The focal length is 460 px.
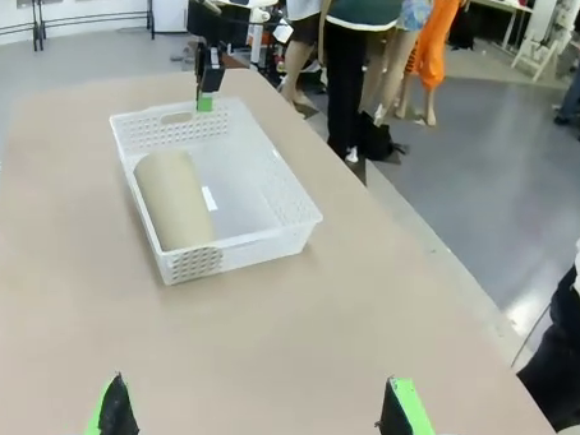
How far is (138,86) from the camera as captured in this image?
0.967m

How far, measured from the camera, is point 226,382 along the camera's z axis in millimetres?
455

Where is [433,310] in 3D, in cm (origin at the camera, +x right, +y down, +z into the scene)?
(18.9, 11.9, 57.8)

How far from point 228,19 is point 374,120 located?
2.004 m

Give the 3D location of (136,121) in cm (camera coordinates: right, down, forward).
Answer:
(-22.6, -14.5, 65.5)

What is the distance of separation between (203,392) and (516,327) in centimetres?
173.2

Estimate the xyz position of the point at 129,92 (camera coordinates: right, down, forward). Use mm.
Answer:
(-342, -276, 940)

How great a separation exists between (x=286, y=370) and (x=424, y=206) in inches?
78.36

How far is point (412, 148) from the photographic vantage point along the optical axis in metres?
2.781

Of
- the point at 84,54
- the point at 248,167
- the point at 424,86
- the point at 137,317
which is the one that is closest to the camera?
the point at 137,317

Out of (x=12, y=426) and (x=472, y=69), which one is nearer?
(x=12, y=426)

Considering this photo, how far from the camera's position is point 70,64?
304.4 centimetres

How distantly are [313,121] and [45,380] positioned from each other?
254.0 cm

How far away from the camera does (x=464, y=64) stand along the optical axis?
444.1 centimetres

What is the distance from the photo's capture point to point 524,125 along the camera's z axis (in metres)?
3.508

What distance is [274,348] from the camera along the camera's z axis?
19.55 inches

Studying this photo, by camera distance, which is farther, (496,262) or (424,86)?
(424,86)

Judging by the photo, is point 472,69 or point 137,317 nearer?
point 137,317

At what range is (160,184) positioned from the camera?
554mm

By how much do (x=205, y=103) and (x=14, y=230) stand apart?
0.338 m

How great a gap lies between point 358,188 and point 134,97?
511 mm

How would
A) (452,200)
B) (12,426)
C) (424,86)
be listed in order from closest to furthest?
(12,426), (452,200), (424,86)

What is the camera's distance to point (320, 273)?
1.964 ft
